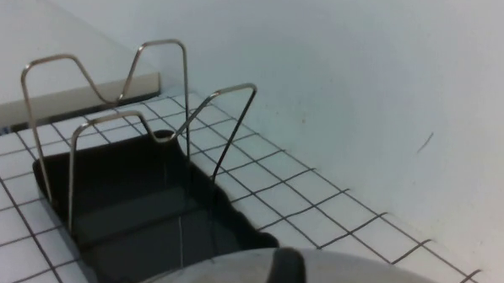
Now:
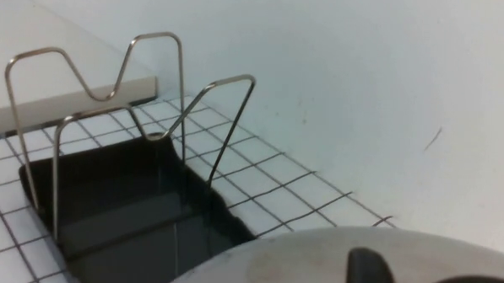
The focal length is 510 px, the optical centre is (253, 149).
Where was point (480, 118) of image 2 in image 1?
[471, 122]
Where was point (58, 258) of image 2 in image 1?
[72, 248]
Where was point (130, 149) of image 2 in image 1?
[137, 146]
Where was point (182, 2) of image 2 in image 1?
[188, 2]
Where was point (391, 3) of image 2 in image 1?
[389, 12]
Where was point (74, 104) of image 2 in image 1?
[81, 99]
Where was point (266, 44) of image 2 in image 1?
[269, 46]
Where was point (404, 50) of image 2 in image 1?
[401, 57]
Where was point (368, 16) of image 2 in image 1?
[367, 23]
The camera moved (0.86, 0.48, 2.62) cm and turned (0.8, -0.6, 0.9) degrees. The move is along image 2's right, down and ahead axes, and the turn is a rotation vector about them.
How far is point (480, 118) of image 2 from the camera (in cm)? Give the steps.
Same point in image 1: (471, 122)
Lens distortion: small
Corrected for the turn = (471, 122) rotated by (-0.8, 0.6, -0.9) degrees = (477, 126)
Parallax in y = 126 - 118 = 8 px, too small to triangulate
Estimated depth ~ 41.1 cm
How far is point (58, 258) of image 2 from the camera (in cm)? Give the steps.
Same point in image 1: (72, 248)
Lens distortion: small
Corrected for the turn = (72, 248) rotated by (-0.8, 0.6, -0.9) degrees = (79, 258)
Parallax in x = 79 - 58 = 21 px
Pixels from centre = 79 - 253 = -174 px
Depth = (focal length * move right - pixels from centre * move ahead) / parallax = (510 * 0.86 - (-174) * 2.62) / 21 = (438.6 - (-455.88)) / 21 = 894.48 / 21 = 42.6 cm
